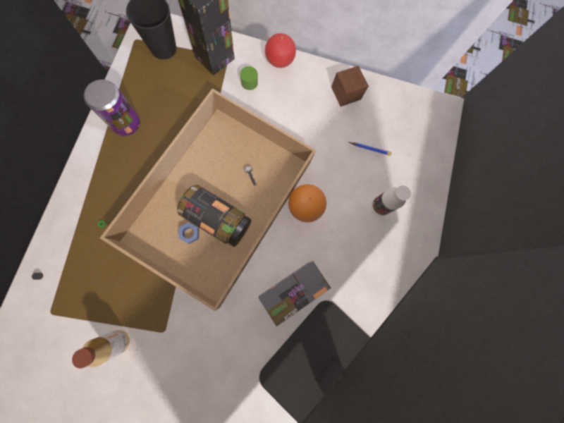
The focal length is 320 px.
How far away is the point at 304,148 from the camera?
678 mm

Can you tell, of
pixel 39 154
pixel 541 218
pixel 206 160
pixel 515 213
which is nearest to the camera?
pixel 541 218

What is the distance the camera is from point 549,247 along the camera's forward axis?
346 mm

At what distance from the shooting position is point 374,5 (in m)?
0.855

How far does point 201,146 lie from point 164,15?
30.7 cm

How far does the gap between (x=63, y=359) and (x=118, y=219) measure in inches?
11.72

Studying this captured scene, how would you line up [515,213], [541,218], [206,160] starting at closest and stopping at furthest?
[541,218] → [515,213] → [206,160]

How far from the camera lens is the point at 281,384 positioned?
2.070 ft

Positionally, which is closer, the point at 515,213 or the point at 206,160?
the point at 515,213

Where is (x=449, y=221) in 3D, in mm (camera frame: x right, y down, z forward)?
(375, 23, 709)

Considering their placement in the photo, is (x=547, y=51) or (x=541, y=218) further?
(x=547, y=51)

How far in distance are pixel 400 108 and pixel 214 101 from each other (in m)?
0.452

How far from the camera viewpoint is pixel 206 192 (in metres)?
0.646

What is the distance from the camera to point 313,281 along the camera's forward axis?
61.6 centimetres

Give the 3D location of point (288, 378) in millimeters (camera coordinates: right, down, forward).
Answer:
(13, 334, 634)

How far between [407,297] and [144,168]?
602mm

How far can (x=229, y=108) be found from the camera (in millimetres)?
709

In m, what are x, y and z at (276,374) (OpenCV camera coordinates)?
(-0.011, 0.325, 0.634)

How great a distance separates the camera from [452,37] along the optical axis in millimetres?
884

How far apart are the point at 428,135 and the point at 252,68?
0.455m

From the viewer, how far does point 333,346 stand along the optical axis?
25.67 inches

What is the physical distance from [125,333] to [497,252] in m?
0.665
